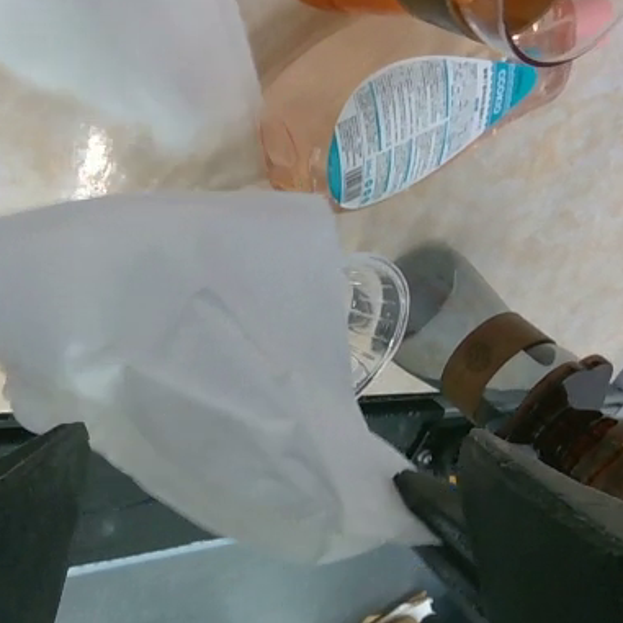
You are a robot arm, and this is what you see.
The lateral shift required before the jaws line up with the coffee filter at pixel (208, 378) is 1.3 centimeters to the left.
The photo places the pink bottle at pixel (404, 125) at a depth of 29.2 centimeters.
In the gripper's forward direction, the gap from the tips to the coffee filter at pixel (208, 378) measures 0.6 centimeters.
